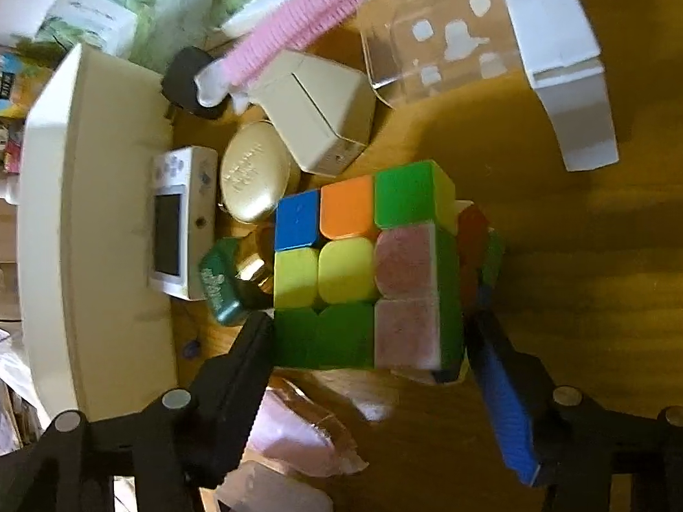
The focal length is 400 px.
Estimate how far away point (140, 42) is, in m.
0.32
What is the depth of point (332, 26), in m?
0.18
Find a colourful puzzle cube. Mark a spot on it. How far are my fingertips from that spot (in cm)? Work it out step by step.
Where the fingertips would meet: at (377, 326), depth ≈ 12.9 cm
Colourful puzzle cube: at (412, 194), depth ≈ 10.5 cm
Ahead = object depth - fingertip depth = 10.5 - 12.9 = -2.4 cm
Right of the fingertips ≈ 0.9 cm
Down from the fingertips ≈ -4.2 cm
Distance = √(ahead² + right² + down²) = √((-2.4)² + 0.9² + (-4.2)²) = 4.9 cm
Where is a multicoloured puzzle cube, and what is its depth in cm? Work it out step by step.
Position in the image: (365, 253)
Edges: (365, 176), (369, 367)
Size in pixels = √((369 - 365)² + (367 - 176)²) = 191 px
Real size ≈ 5.2 cm
Depth = focal length · real size / size in pixels = 400 · 5.2 / 191 = 10.9 cm
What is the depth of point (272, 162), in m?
0.18
